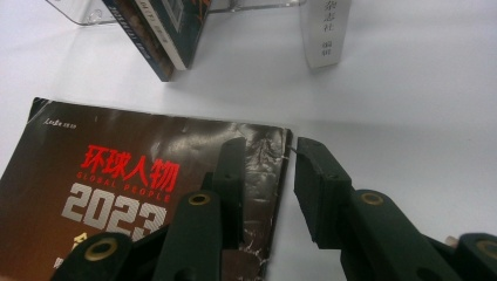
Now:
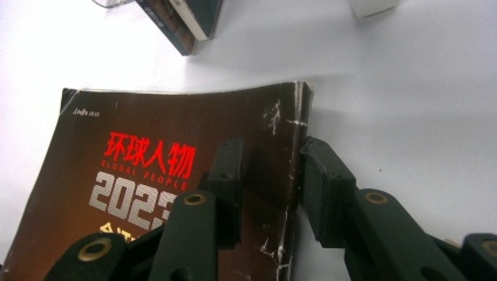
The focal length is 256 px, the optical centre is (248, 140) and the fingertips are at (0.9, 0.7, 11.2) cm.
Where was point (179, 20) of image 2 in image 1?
[163, 52]
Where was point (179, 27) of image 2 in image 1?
[162, 58]
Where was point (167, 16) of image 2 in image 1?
[153, 49]
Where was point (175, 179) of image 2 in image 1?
[157, 192]
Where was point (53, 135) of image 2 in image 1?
[18, 143]
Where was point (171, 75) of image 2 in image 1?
[149, 98]
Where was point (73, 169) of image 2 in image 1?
[43, 181]
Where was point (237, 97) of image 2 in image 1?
[221, 123]
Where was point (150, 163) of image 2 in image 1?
[131, 176]
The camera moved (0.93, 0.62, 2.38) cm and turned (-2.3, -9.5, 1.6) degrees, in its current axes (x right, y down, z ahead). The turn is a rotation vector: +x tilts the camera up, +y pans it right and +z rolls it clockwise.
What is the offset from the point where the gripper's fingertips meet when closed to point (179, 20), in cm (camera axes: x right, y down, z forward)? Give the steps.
Match in image 1: (163, 52)
Lens distortion: small
With the camera's turn undone = (163, 52) rotated by (2.3, 9.5, -1.6) degrees = (205, 46)
Disparity in x = 205 - 179 = 26 px
Pixels from centre = 205 - 248 = -43 px
Depth = (focal length * move right - pixels from centre * move ahead) / disparity = (256 * 0.93 - (-43) * 2.38) / 26 = (238.08 - (-102.34)) / 26 = 340.42 / 26 = 13.1 cm
Right of the camera = (x - centre x) * depth / focal length = (179 - 248) * 13.1 / 256 = -3.5 cm
Down from the camera = (y - centre y) * depth / focal length = (20 - 140) * 13.1 / 256 = -6.1 cm
From the fingertips = (right, down, depth) - fingertips = (-3.5, -6.1, 13.1) - (0.9, 0.7, 11.2) = (-4.4, -6.8, 1.9) cm
If I closed now, would that point be between the fingertips? no
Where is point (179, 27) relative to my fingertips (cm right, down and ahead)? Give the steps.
Match in image 1: (162, 58)
Lens distortion: small
With the camera's turn undone = (162, 58) rotated by (2.3, 9.5, -1.6) degrees = (204, 52)
Disparity in x = 204 - 179 = 25 px
Pixels from centre = 204 - 248 = -44 px
Depth = (focal length * move right - pixels from centre * move ahead) / disparity = (256 * 0.93 - (-44) * 2.38) / 25 = (238.08 - (-104.72)) / 25 = 342.8 / 25 = 13.7 cm
Right of the camera = (x - centre x) * depth / focal length = (179 - 248) * 13.7 / 256 = -3.7 cm
Down from the camera = (y - centre y) * depth / focal length = (27 - 140) * 13.7 / 256 = -6.0 cm
From the fingertips = (right, down, depth) - fingertips = (-3.7, -6.0, 13.7) - (0.9, 0.7, 11.2) = (-4.6, -6.7, 2.5) cm
If I closed now, would that point be between the fingertips? no
